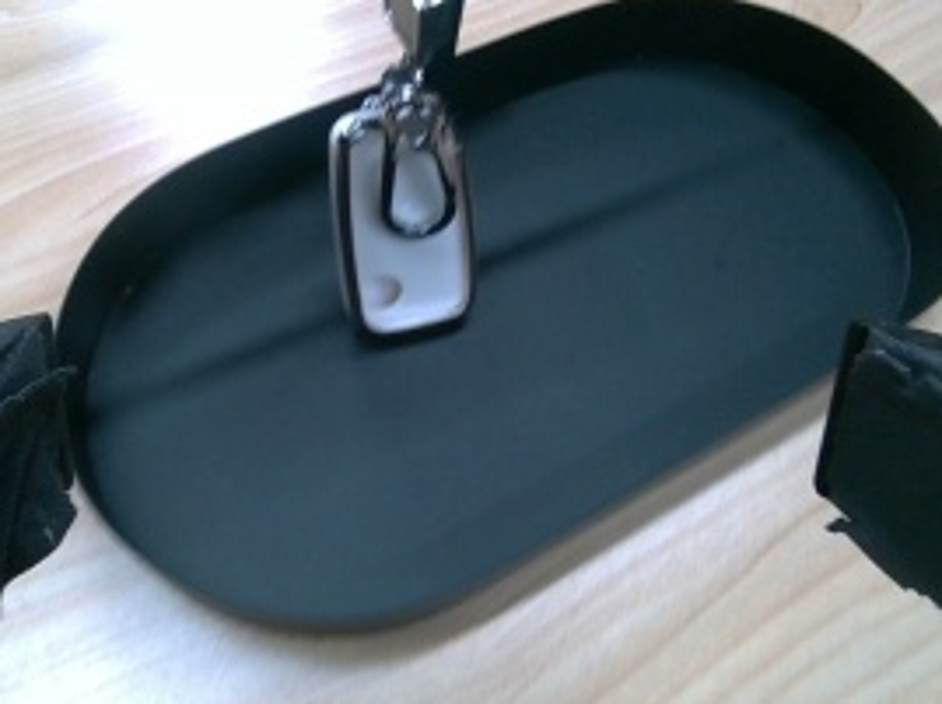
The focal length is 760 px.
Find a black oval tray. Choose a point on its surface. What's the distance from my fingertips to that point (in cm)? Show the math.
Where the fingertips would meet: at (429, 380), depth ≈ 11.4 cm
Black oval tray: at (723, 194), depth ≈ 27.3 cm
Ahead = object depth - fingertip depth = 27.3 - 11.4 = 15.9 cm
Right of the fingertips ≈ 12.0 cm
Down from the fingertips ≈ -5.6 cm
Total distance = sqrt(ahead^2 + right^2 + down^2) = sqrt(15.9^2 + 12.0^2 + (-5.6)^2) = 20.7 cm
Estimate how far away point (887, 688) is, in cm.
19.2
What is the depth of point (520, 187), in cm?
27.2
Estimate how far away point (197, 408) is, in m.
0.23
